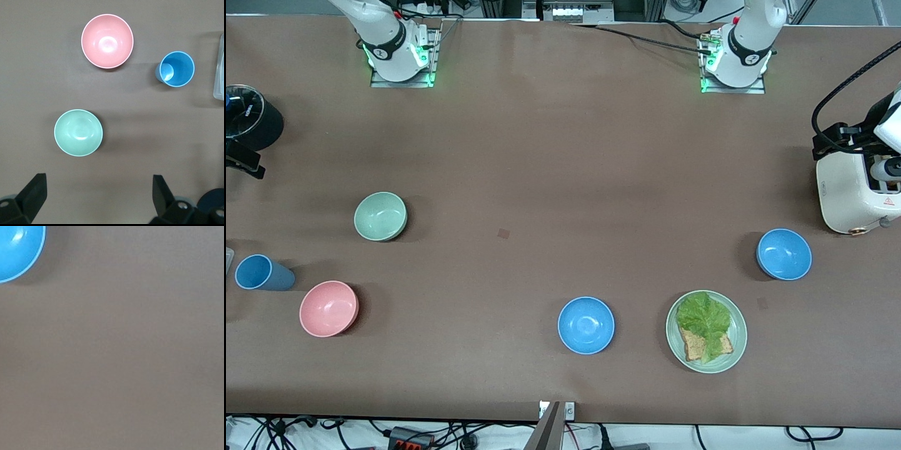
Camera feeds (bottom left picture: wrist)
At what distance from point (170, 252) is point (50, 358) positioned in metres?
0.219

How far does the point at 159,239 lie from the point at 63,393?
0.831 feet

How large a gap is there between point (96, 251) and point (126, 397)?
0.705 feet

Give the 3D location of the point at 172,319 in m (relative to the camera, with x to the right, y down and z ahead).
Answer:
(0.081, -0.027, 0.579)

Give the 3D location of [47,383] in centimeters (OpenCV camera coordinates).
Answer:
(-9.4, 6.6, 58.2)

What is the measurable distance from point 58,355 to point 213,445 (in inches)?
10.60

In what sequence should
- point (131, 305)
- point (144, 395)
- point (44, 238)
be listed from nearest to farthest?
point (44, 238) < point (131, 305) < point (144, 395)

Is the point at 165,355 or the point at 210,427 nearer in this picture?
the point at 165,355

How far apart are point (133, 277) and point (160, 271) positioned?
0.121 feet

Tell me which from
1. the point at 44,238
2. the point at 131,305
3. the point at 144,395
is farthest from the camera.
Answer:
the point at 144,395

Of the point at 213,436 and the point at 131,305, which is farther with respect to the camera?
the point at 213,436

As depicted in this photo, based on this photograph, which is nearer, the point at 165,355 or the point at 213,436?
the point at 165,355

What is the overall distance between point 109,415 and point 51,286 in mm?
208

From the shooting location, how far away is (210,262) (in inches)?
22.20

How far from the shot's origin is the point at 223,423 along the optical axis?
63.3 cm

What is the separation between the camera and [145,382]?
60.0 cm

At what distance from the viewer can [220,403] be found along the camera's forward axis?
0.624m

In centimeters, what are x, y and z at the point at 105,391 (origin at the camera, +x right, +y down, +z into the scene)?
(-1.1, 7.6, 59.6)

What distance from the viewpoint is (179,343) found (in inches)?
23.24

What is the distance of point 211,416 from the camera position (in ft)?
2.060

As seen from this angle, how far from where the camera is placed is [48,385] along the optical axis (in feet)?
1.912

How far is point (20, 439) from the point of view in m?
0.601

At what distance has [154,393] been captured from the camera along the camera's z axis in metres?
0.607
